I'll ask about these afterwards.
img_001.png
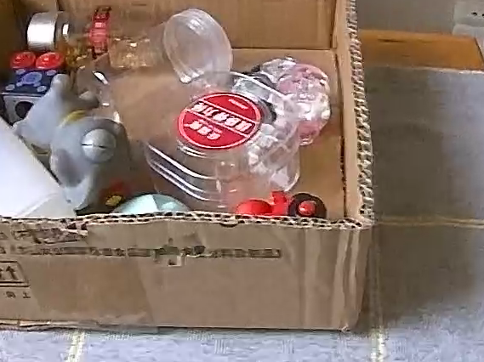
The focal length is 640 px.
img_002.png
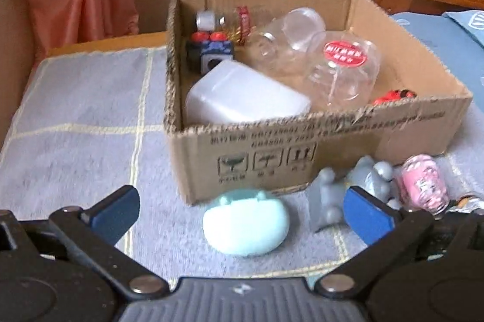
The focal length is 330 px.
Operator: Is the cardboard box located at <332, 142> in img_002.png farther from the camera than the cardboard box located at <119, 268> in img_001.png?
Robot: no
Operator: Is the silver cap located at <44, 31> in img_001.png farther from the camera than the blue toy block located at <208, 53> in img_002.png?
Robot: yes
